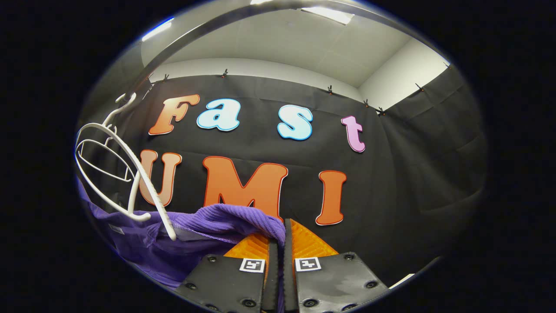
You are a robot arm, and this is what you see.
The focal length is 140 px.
I need to know which of the spot at pixel (319, 88) and the spot at pixel (356, 171) is farther from the camera.
Answer:
Probably the spot at pixel (319, 88).
what is distance of the spot at pixel (274, 70) to the camera
A rough figure will do.
Answer:
165 cm or so.
From the camera, how far is the spot at pixel (183, 197)? A rough figure will do.
Answer:
Somewhere near 46 cm.
Depth reading at the spot at pixel (207, 223)? A rough figure will do.
Answer:
Roughly 13 cm from the viewpoint.
Say the depth of the spot at pixel (201, 188). A rough figure will do.
Answer:
49 cm, roughly.
Judging from the image, how far is the spot at pixel (183, 197) from the spot at pixel (167, 152)? A rough figure will do.
Answer:
26 cm
Please report the distance between the lens and the spot at pixel (167, 152). A rough figure will do.
Answer:
Looks like 50 cm.
